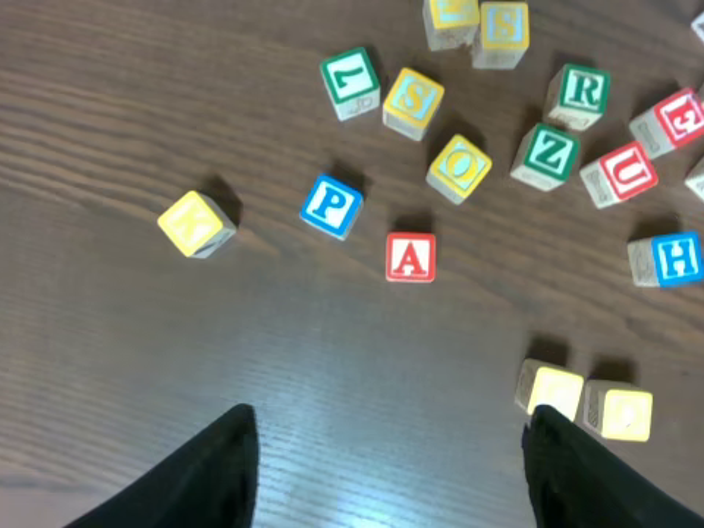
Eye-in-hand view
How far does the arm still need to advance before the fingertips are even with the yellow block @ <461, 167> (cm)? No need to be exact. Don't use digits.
Twenty-two centimetres.

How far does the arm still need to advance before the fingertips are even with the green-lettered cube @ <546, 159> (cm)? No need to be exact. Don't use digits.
Twenty-two centimetres.

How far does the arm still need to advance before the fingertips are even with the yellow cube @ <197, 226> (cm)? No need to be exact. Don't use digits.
Twenty centimetres.

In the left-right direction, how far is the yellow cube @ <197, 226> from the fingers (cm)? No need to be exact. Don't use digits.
Twelve centimetres to the left.

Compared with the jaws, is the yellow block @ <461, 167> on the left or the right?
Right.

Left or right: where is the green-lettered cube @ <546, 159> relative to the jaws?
Right.

